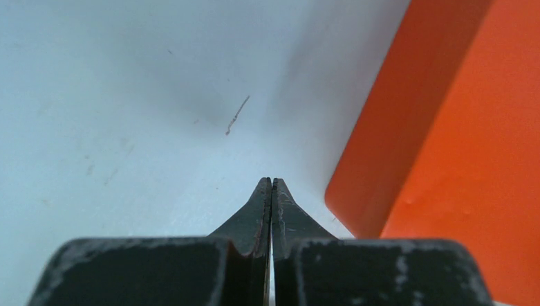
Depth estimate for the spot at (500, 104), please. 129 mm
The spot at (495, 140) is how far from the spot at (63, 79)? 207 mm
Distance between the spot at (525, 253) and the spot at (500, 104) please 88 mm
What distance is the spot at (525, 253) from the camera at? 157 mm
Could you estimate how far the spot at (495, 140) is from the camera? 133 mm
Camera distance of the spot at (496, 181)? 139 mm
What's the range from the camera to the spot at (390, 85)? 165 mm
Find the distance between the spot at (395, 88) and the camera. 159 mm
